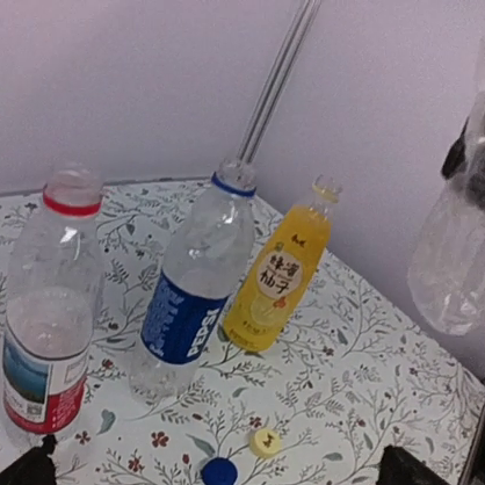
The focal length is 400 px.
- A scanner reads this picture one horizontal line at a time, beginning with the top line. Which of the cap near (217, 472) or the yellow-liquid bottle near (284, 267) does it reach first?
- the yellow-liquid bottle
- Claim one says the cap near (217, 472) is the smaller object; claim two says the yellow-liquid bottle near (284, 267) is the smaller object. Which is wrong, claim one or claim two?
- claim two
